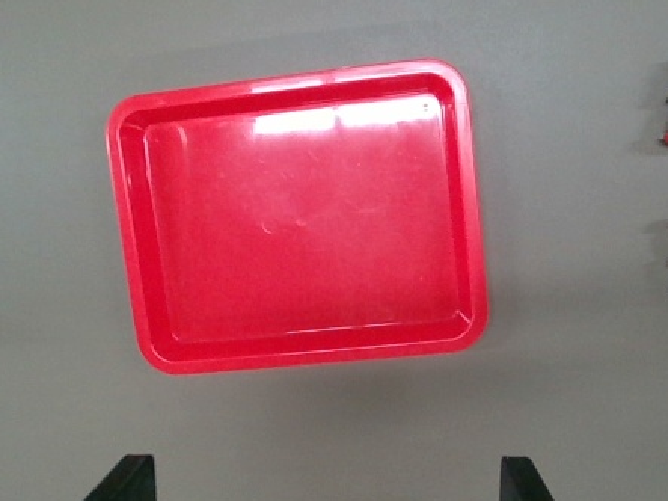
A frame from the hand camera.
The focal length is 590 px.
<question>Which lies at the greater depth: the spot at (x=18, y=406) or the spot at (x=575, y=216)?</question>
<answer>the spot at (x=18, y=406)</answer>
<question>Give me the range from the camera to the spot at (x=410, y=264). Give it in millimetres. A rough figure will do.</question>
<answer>552 millimeters</answer>
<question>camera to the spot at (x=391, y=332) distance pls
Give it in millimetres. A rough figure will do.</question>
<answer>551 millimeters</answer>
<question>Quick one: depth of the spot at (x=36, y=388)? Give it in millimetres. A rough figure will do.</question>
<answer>617 millimeters</answer>
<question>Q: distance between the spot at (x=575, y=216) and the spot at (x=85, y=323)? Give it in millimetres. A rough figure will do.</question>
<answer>491 millimeters</answer>
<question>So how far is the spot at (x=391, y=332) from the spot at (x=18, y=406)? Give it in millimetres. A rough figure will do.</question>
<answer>397 millimeters</answer>
